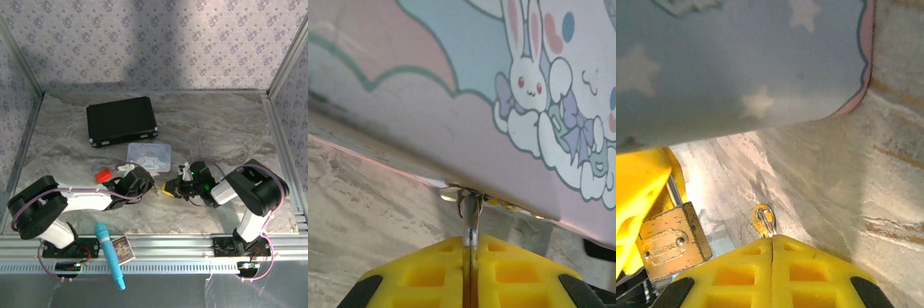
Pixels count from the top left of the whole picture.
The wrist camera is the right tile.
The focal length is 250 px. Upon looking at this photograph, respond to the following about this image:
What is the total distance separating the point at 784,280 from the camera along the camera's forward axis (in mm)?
62

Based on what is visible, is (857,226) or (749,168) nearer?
(857,226)

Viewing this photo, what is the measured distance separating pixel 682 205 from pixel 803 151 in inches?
2.23

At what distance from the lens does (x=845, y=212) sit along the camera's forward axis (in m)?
0.074

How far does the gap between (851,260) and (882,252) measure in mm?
14

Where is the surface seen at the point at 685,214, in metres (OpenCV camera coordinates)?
(-0.035, 0.025, 0.105)

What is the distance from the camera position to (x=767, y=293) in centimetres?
5.8

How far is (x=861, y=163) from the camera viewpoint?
0.065 meters

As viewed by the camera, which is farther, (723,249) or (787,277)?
(723,249)

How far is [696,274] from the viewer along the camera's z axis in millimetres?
66

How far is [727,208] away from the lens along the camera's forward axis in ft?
0.611

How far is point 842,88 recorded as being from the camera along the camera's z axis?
0.185 feet

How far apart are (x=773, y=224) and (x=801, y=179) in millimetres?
39

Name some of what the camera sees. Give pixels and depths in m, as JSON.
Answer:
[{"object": "padlock", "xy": [670, 246], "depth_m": 0.105}, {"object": "key", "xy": [763, 220], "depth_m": 0.129}]

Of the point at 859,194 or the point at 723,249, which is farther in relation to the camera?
the point at 723,249

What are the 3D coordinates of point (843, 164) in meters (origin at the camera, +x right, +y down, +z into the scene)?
(0.021, 0.003, 0.071)

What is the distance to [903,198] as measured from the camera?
5.6 cm
